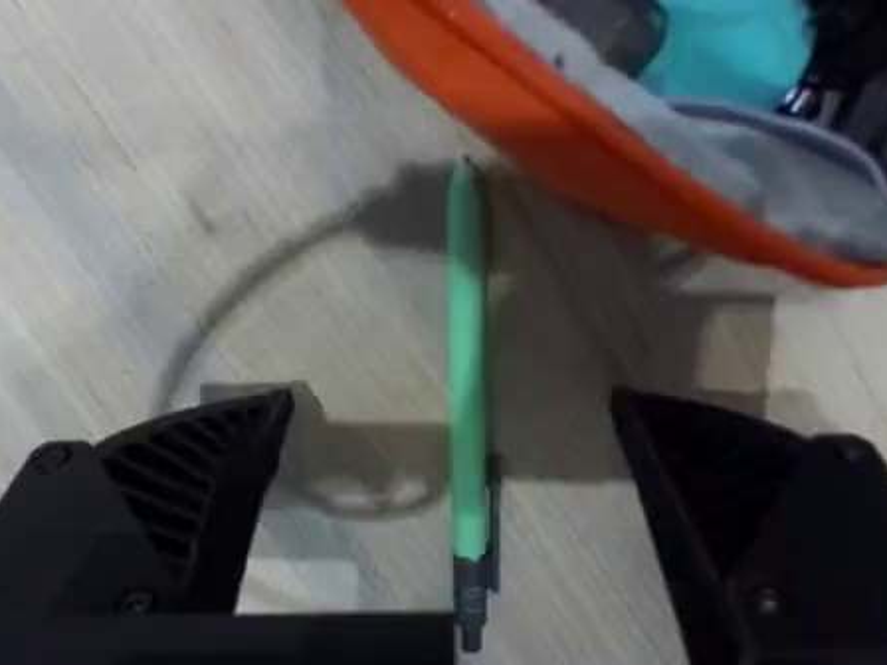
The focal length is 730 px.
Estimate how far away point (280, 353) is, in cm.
21.7
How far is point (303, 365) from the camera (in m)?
0.217
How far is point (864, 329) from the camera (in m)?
0.199
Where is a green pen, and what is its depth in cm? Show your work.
Position in the image: (464, 396)
Opposite edges: (462, 159), (478, 649)
Span in pixels = √((478 − 462)² + (649 − 159)²) = 490 px
Physical span ≈ 14.6 cm
Distance from the camera = focal length × physical span / span in pixels = 730 × 14.6 / 490 = 21.8 cm
